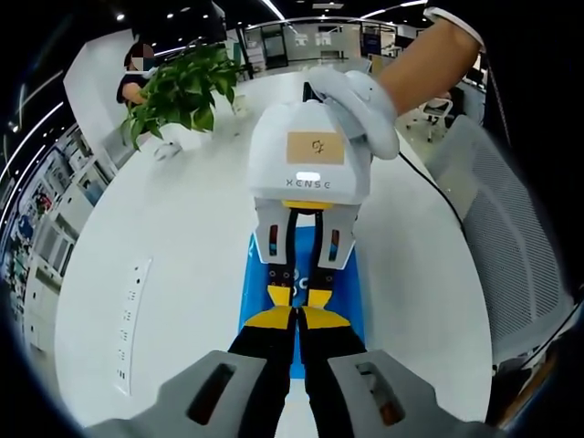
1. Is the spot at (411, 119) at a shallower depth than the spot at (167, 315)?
no
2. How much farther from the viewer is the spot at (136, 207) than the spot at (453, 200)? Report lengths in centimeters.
The front-to-back separation from the spot at (453, 200) back to the spot at (136, 207) is 9.7 centimetres.
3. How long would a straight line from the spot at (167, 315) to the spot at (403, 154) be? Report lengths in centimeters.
Going straight from the spot at (167, 315) to the spot at (403, 154) covers 56.6 centimetres.
